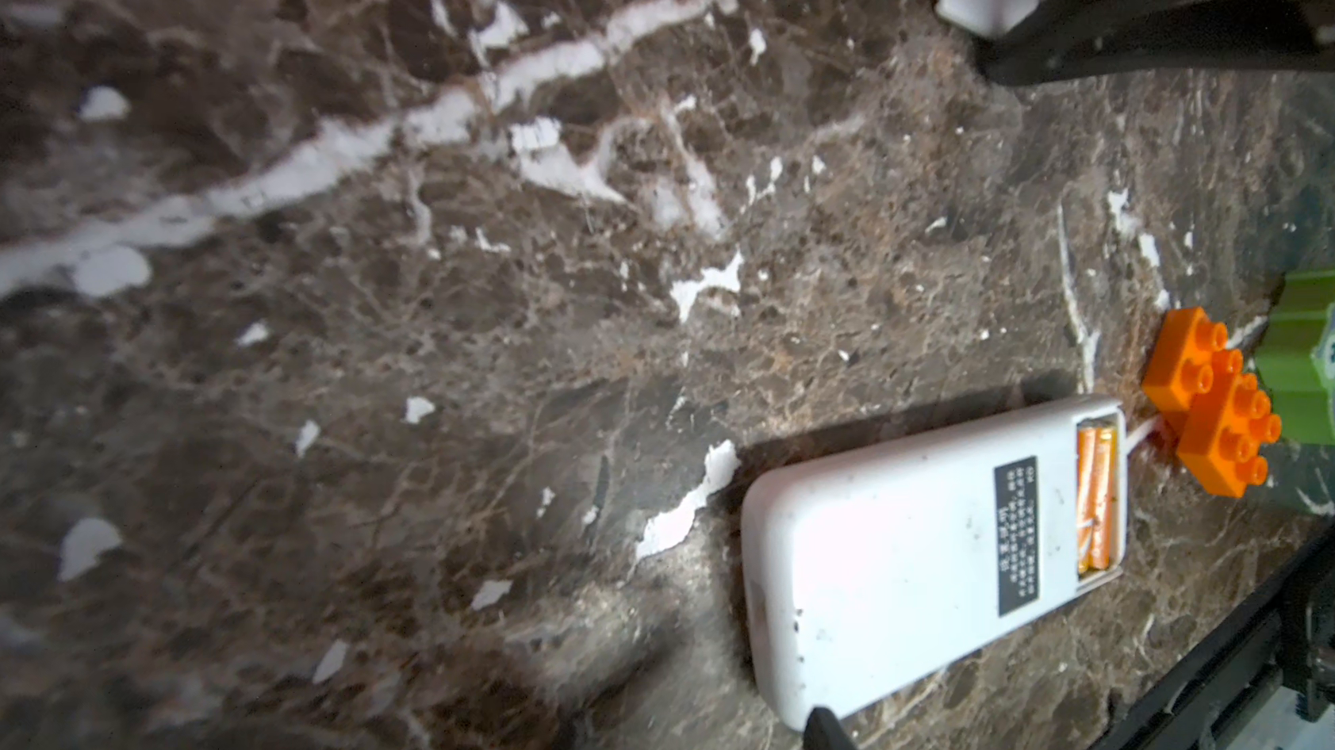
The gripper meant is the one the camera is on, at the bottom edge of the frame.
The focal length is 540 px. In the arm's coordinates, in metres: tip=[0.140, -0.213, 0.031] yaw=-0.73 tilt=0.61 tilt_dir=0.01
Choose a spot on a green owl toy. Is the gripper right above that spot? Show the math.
Green owl toy: pixel (1316, 347)
Going straight down, the gripper lands at: (640, 682)
Offset right in the image ~ 0.289 m
Offset up in the image ~ 0.074 m
Image right, in the arm's axes = (cos(yaw), sin(yaw)) = (cos(-0.73), sin(-0.73)) = (0.745, -0.667)
Image up, in the arm's axes = (-sin(yaw), cos(yaw)) = (0.667, 0.745)
Move = offset right * image right + offset up * image up = 0.289 * (0.745, -0.667) + 0.074 * (0.667, 0.745) = (0.265, -0.138) m
Target = tip + move = (0.140, -0.213) + (0.265, -0.138) = (0.405, -0.351) m
Length of the move = sqrt(0.265**2 + (-0.138)**2) = 0.299 m
Lined up (within 0.02 m)? 0.299 >= 0.02, so no
